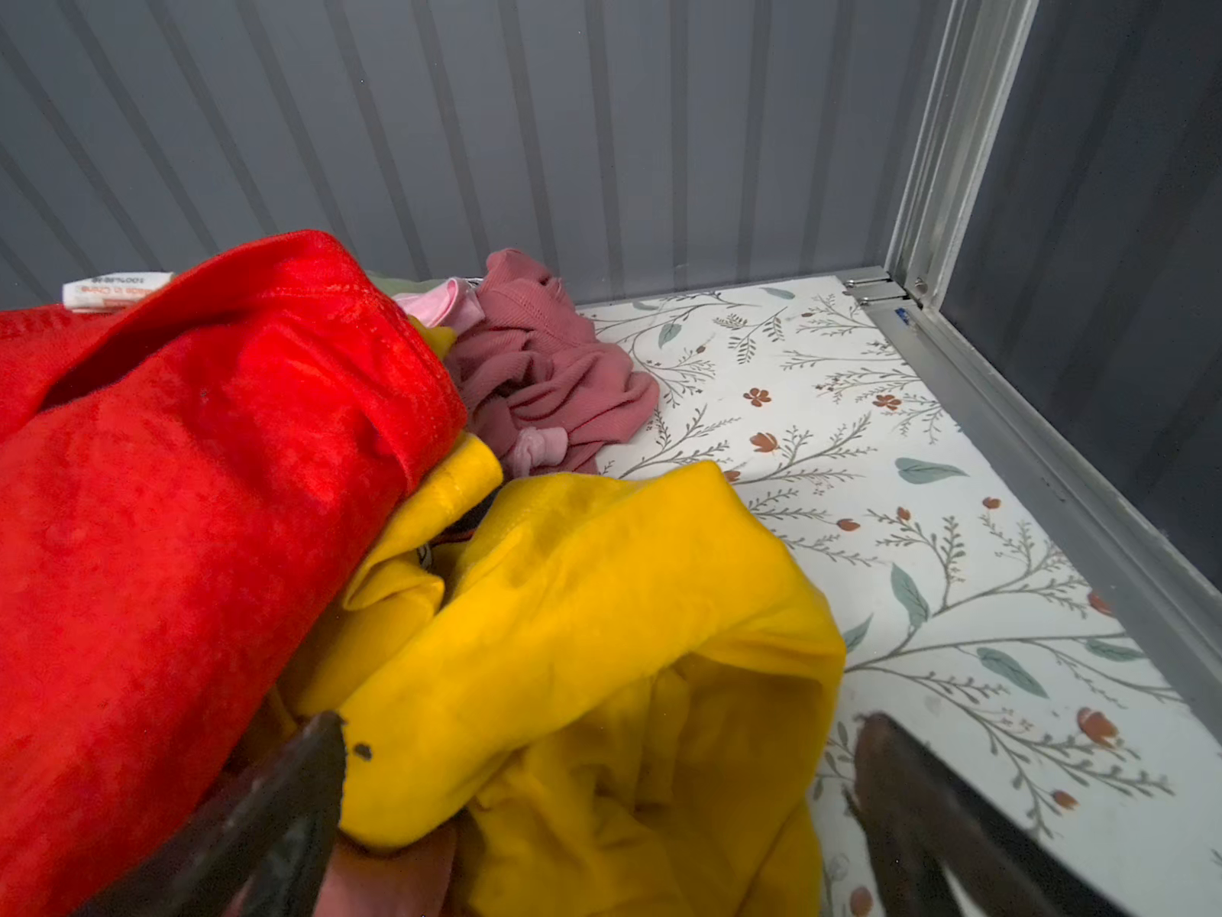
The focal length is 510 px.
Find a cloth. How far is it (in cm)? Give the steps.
Location: (609, 698)
Endpoints: (282, 690), (836, 690)
Span in the image = 836 − 282 = 554 px
Actual span ≈ 16.7 cm
Distance = focal length × actual span ÷ span in the image = 510 × 16.7 ÷ 554 = 15.4 cm
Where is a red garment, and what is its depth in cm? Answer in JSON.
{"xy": [162, 463], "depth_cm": 12.4}
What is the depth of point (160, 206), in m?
0.412
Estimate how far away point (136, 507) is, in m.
0.118
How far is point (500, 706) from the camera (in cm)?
13.3
